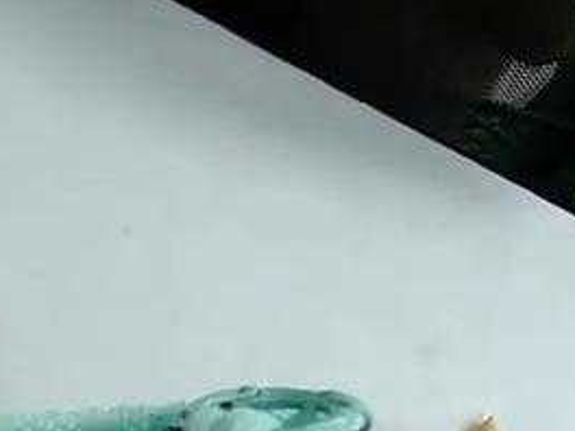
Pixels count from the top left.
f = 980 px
> For this image, determine the depth of the spot at pixel (x=536, y=294). Report lengths in m.
0.464m
> Which is closer: the spot at pixel (x=404, y=366), the spot at pixel (x=22, y=360)?
the spot at pixel (x=22, y=360)
> Along the viewing direction, how far away is the spot at pixel (x=436, y=290)? Report lengths in m.
0.444m
> Give the depth of the spot at pixel (x=199, y=68) relative to the camera. Report lengths in m.
0.471m
